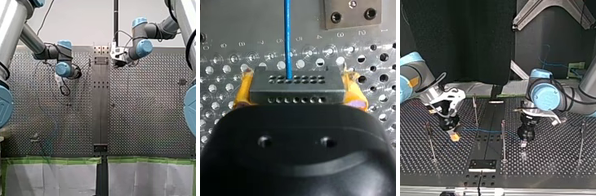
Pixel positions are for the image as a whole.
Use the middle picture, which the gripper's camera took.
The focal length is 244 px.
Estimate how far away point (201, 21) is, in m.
0.256
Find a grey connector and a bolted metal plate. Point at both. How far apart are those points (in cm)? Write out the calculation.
Grey connector: at (320, 93), depth ≈ 11.7 cm
Bolted metal plate: at (353, 13), depth ≈ 22.7 cm
Offset in the image plane ≈ 8.9 cm
Depth offset = 22.7 − 11.7 = 11.0 cm
Distance = √(offset in the image plane² + depth offset²) = √(8.9² + 11.0²) = 14.1 cm
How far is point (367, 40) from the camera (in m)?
0.234
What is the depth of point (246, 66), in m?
0.261
